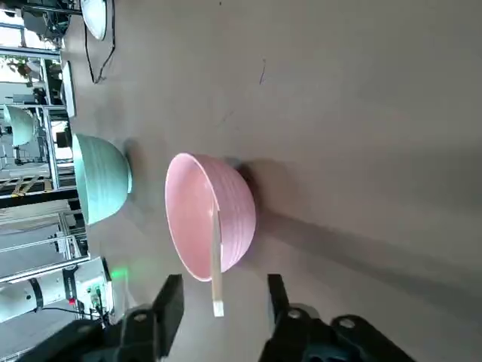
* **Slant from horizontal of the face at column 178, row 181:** 71°
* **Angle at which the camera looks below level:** 34°
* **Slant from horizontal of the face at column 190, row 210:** 64°
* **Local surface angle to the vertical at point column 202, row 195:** 38°
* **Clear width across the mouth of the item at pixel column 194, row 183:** 4 inches
